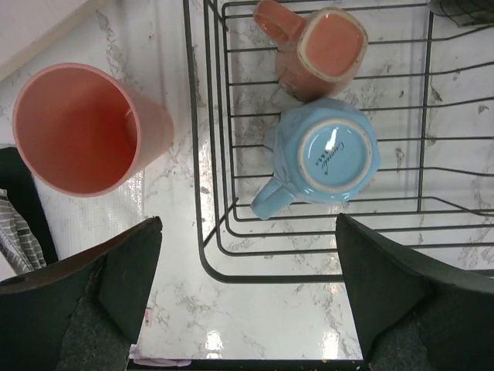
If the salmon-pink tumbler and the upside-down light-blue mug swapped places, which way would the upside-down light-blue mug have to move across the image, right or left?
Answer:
Left
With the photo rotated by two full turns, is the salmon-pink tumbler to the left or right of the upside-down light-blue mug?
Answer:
Left
